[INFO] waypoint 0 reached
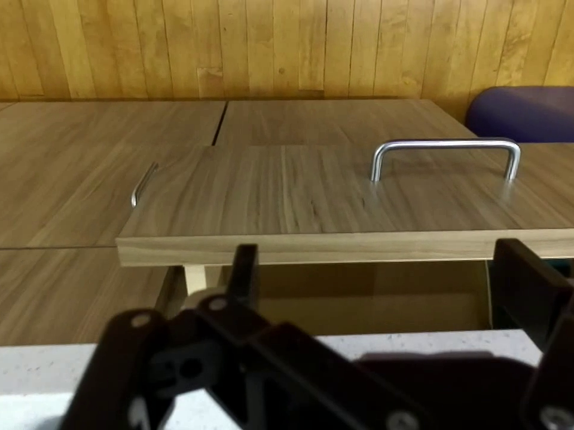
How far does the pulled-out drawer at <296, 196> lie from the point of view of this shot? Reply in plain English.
From where the picture was taken, the pulled-out drawer at <296, 196> is about 0.307 meters away.

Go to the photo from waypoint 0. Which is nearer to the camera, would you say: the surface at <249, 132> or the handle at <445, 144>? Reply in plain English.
Comparing how far the surface at <249, 132> and the handle at <445, 144> are from the camera, the nearer is the handle at <445, 144>.

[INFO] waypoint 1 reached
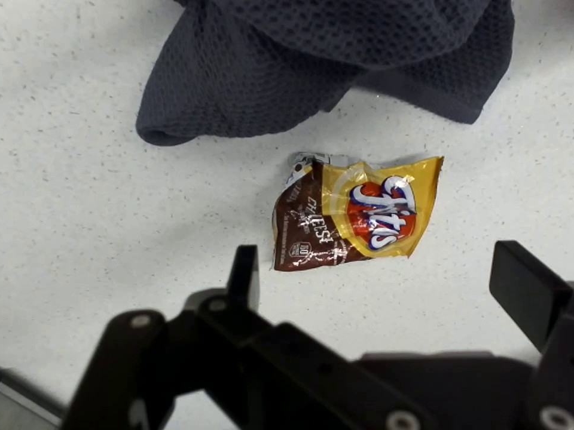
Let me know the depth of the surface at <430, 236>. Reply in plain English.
Relative to the camera, the surface at <430, 236> sits at a depth of 0.392 meters.

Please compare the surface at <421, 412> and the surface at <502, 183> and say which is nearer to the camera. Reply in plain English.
Looking at the surface at <421, 412> and the surface at <502, 183>, the camera sits closer to the surface at <421, 412>.

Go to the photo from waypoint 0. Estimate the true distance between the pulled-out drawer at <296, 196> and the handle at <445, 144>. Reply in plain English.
From the pulled-out drawer at <296, 196> to the handle at <445, 144> it is 0.121 meters.

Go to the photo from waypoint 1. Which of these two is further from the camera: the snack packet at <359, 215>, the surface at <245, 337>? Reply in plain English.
Comparing the snack packet at <359, 215> with the surface at <245, 337>, the object at greater depth is the snack packet at <359, 215>.

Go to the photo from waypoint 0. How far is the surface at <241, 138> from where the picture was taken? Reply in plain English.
Relative to the camera, the surface at <241, 138> sits at a depth of 0.716 meters.

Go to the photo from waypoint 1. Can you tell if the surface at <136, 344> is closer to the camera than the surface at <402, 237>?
yes

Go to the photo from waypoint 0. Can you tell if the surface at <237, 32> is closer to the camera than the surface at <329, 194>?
no

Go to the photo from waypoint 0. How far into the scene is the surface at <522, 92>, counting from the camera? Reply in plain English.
The distance between the lens and the surface at <522, 92> is 0.967 meters.

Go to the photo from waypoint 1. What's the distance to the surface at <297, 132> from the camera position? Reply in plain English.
Seen from the camera, the surface at <297, 132> lies at a depth of 0.327 meters.

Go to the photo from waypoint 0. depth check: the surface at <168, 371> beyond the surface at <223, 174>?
no

